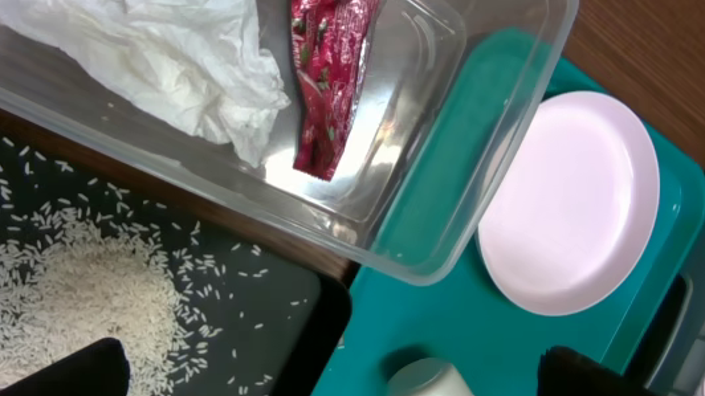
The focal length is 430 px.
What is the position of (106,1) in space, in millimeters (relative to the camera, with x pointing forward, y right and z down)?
(221, -129, -103)

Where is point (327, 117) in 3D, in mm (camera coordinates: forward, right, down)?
(264, -15, -49)

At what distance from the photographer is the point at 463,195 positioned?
24.3 cm

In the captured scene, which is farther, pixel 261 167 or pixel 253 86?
pixel 261 167

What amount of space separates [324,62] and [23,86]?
0.17 metres

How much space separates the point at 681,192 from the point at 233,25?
1.435 feet

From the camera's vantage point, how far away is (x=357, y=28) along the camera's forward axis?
260mm

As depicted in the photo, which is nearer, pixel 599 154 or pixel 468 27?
pixel 468 27

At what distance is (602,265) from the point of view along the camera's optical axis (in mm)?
402

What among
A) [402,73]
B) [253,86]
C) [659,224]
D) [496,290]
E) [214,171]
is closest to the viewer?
[253,86]

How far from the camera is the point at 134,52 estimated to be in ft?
0.75

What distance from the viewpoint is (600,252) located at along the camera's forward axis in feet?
1.33

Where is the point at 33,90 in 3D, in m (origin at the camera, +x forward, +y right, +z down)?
(0.240, -0.184, -0.062)

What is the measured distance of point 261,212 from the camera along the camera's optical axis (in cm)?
29.1

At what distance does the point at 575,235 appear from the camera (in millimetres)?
392

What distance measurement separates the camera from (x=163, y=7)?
0.768 feet

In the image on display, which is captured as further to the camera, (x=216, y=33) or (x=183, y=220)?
(x=183, y=220)

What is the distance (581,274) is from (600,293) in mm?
22

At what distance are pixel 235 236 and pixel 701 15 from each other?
18.10 inches

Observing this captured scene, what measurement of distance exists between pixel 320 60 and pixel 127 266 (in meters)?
0.18

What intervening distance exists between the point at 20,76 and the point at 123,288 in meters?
0.14

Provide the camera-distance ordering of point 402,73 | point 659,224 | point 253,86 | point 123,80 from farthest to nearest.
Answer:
point 659,224 → point 402,73 → point 253,86 → point 123,80

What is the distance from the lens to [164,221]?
27.7 centimetres
